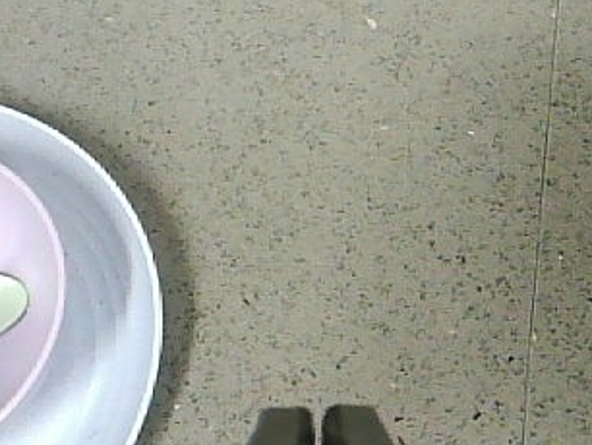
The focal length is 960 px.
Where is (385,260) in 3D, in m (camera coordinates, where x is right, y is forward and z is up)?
(0.040, 0.418, -0.017)

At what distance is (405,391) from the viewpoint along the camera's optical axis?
0.39 meters

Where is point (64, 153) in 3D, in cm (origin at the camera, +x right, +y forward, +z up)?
(-9.7, 41.0, 2.9)

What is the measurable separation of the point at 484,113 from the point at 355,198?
7.8 cm

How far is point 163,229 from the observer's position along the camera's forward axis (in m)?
0.42

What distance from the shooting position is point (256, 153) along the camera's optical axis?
17.43 inches

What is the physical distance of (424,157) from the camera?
1.453ft

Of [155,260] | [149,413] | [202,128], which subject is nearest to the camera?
[149,413]

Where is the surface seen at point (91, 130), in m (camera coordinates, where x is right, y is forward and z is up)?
(-0.094, 0.448, 0.042)

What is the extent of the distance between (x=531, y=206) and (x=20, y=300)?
8.83 inches

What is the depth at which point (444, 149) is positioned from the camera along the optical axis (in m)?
0.45

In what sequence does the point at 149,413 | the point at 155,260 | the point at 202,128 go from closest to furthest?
the point at 149,413 → the point at 155,260 → the point at 202,128

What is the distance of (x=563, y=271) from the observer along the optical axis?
1.366ft

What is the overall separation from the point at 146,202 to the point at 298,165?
7.1cm

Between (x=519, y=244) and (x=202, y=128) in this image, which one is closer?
(x=519, y=244)

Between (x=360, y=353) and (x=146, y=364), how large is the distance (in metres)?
0.09

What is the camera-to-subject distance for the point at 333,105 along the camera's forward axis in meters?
0.46

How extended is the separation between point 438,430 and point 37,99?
0.782 feet

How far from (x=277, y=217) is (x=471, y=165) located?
0.305ft

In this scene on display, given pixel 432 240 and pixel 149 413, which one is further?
pixel 432 240

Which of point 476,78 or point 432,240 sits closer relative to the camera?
point 432,240

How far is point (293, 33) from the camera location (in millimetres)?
475

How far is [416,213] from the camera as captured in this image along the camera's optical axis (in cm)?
42.9
